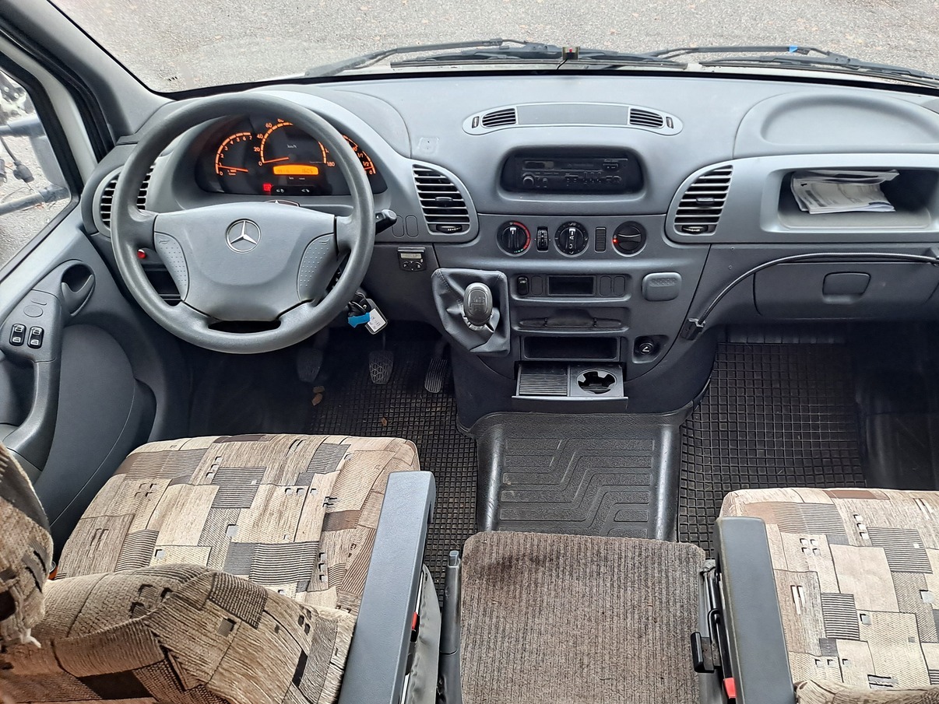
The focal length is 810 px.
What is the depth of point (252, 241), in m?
1.167
